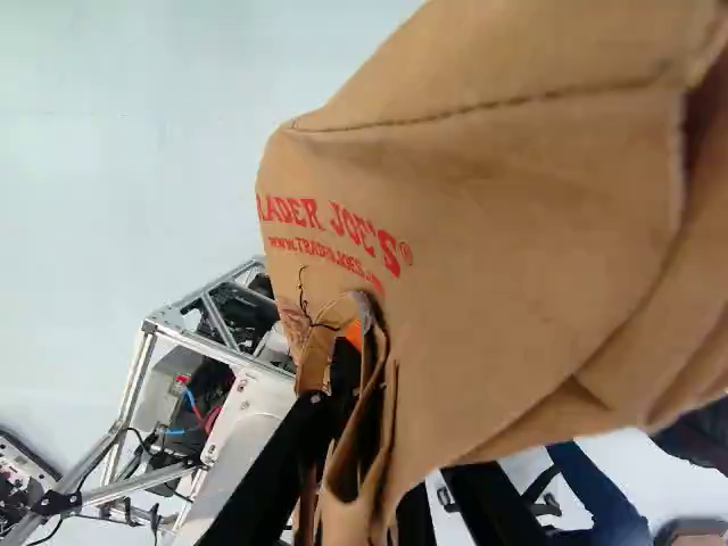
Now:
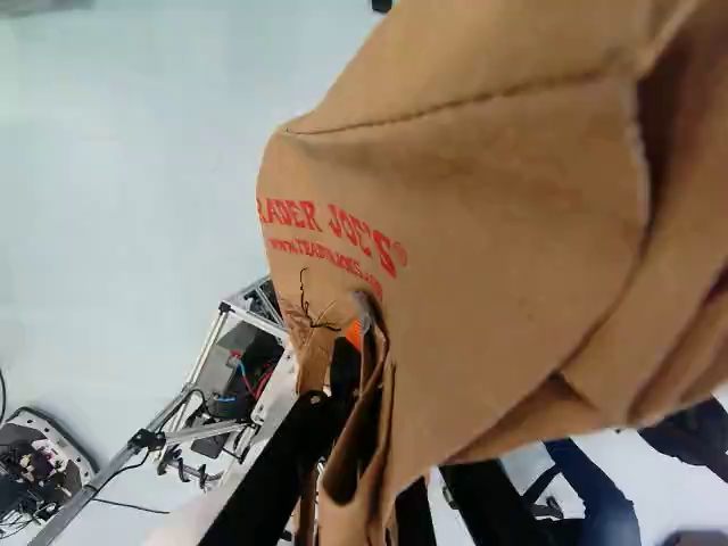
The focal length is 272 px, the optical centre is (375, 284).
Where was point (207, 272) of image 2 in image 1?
[162, 269]
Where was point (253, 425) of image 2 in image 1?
[204, 467]
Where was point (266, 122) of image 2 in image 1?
[220, 85]
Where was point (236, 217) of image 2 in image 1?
[190, 204]
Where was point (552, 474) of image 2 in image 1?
[551, 475]
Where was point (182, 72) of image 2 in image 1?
[114, 26]
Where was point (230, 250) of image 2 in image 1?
[187, 243]
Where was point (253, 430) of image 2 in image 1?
[205, 472]
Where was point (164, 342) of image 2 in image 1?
[120, 350]
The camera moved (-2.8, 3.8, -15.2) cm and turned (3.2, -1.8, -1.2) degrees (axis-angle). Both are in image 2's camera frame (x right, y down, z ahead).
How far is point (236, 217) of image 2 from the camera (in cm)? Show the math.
In image 1: (190, 204)
Lens distortion: small
With the camera's turn undone = (190, 204) rotated by (-3.2, 1.8, 1.2) degrees = (206, 218)
Disparity in x = 206 − 236 = -30 px
Pixels from centre = 206 − 375 = -169 px
Depth = (focal length × move right − pixels from centre × move ahead) / disparity = (272 × (-2.8) − (-169) × (-15.2)) / (-30) = (-761.6 − 2568.8) / (-30) = -3330.4 / (-30) = 111.0 cm
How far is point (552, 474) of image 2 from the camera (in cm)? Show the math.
In image 1: (551, 475)
Lens distortion: small
With the camera's turn undone = (551, 475) rotated by (-3.2, 1.8, 1.2) degrees = (567, 507)
Disparity in y = 507 − 474 = 33 px
Pixels from centre = 507 − 284 = 223 px
Depth = (focal length × move down − pixels from centre × move ahead) / disparity = (272 × 3.8 − 223 × (-15.2)) / 33 = (1033.6 − (-3389.6)) / 33 = 4423.2 / 33 = 134.0 cm
